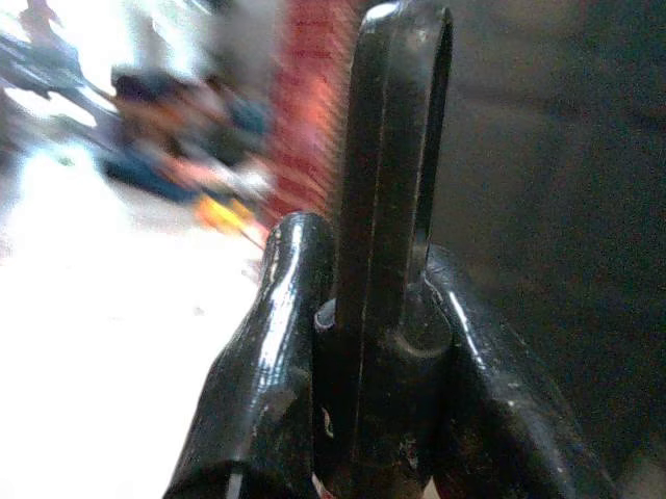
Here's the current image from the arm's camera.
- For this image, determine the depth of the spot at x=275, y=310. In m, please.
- It's 0.065 m away.
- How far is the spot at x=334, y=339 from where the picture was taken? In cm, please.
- Somewhere near 6.3 cm.
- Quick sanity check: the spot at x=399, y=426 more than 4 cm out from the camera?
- yes
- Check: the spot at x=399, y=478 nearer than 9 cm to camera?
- yes
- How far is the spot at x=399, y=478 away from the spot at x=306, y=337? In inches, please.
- Straight line: 1.1 in.
